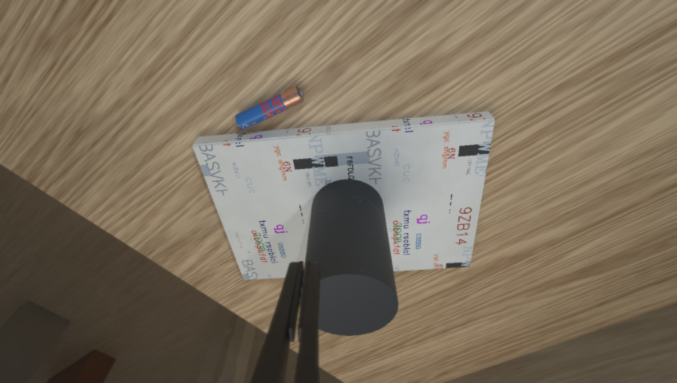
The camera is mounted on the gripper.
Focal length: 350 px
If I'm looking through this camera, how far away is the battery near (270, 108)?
21.0cm

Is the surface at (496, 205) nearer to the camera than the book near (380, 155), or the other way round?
the book near (380, 155)

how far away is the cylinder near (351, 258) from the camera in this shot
17.6cm

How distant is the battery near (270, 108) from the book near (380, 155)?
7.5cm

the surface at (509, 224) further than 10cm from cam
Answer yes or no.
yes

